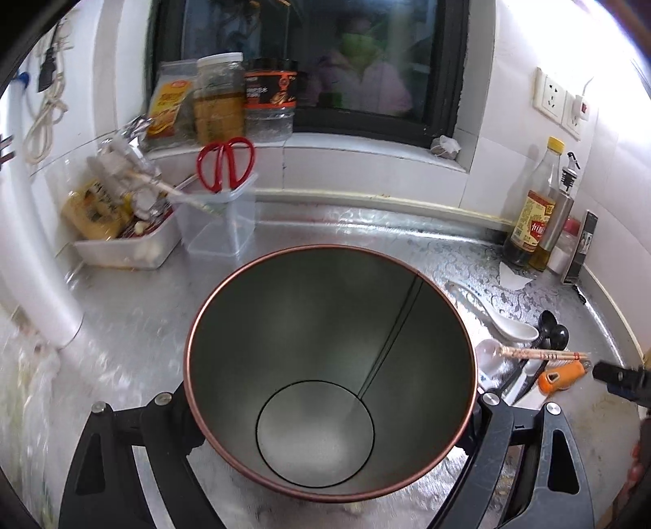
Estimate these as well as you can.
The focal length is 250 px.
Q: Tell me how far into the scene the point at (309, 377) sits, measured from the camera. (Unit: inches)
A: 5.2 in.
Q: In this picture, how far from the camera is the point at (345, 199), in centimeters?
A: 36.0 cm.
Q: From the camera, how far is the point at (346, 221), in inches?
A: 14.9 in.
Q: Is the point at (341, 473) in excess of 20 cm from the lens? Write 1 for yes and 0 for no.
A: 0
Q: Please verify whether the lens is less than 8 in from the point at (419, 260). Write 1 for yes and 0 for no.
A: 0
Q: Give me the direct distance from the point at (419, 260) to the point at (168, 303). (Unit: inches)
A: 13.0 in.
